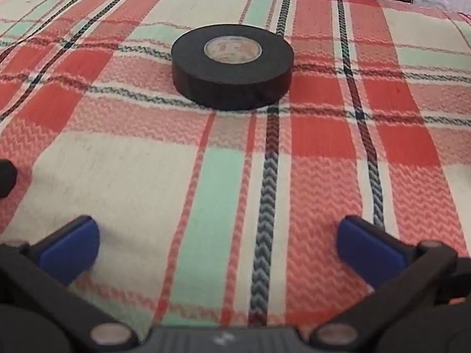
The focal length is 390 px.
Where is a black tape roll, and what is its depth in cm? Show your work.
Location: (223, 66)
Opposite edges: (172, 67), (292, 67)
Size in pixels = 292 - 172 = 120 px
Real size ≈ 6.8 cm
Depth = focal length · real size / size in pixels = 390 · 6.8 / 120 = 22.1 cm
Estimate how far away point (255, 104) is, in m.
0.210
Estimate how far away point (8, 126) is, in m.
0.188
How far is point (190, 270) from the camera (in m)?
0.131
